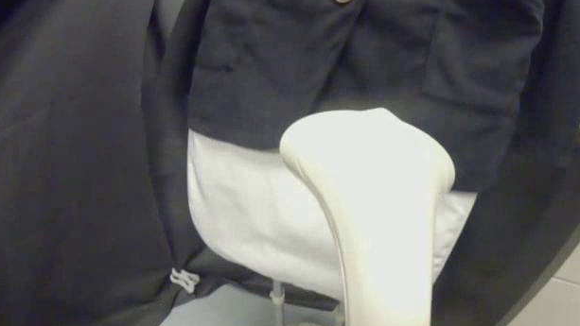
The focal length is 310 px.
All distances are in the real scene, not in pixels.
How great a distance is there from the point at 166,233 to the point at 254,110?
1.034 meters

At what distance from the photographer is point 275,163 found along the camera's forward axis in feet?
1.025

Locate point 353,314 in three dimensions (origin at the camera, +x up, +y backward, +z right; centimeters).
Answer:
(-7.0, -10.7, 2.2)

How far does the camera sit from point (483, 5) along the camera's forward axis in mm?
201

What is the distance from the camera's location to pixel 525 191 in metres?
0.268

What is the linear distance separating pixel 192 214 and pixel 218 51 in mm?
233

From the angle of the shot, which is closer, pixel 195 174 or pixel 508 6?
pixel 508 6

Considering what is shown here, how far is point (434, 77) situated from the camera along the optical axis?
0.779 feet

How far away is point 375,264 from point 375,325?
0.029 meters

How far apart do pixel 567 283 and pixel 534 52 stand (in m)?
0.297

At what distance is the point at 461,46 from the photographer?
8.73 inches

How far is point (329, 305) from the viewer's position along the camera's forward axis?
3.500 ft

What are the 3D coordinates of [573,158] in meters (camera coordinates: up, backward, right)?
(0.022, -0.201, 0.266)

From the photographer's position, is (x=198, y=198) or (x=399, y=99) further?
(x=198, y=198)

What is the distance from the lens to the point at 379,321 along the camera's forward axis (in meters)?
0.098

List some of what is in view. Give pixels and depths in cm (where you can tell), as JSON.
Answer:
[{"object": "dark short jacket", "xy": [384, 17], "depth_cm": 24.2}, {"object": "cream-white garment steamer", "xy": [375, 253]}, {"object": "white garment", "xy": [252, 220], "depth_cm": 34.5}]

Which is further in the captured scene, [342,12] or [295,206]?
[295,206]

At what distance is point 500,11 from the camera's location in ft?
0.645
